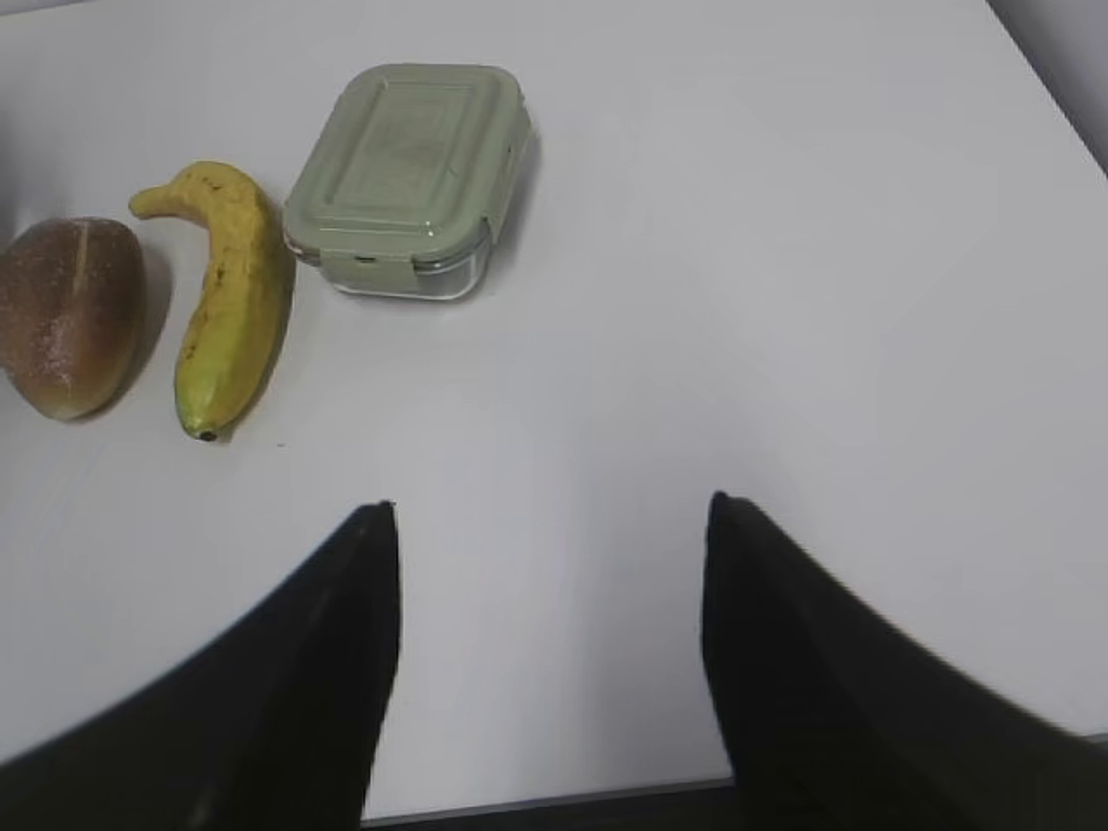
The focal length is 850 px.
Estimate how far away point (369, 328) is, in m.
0.446
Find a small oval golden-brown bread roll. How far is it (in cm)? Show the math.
Location: (68, 314)
Opposite edges: (74, 219), (74, 419)
Apparent span = 419 - 219 = 200 px
Physical span ≈ 10.2 cm
Depth = focal length * physical span / apparent span = 850 * 10.2 / 200 = 43.4 cm
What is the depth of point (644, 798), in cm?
30.8
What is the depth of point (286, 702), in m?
0.074
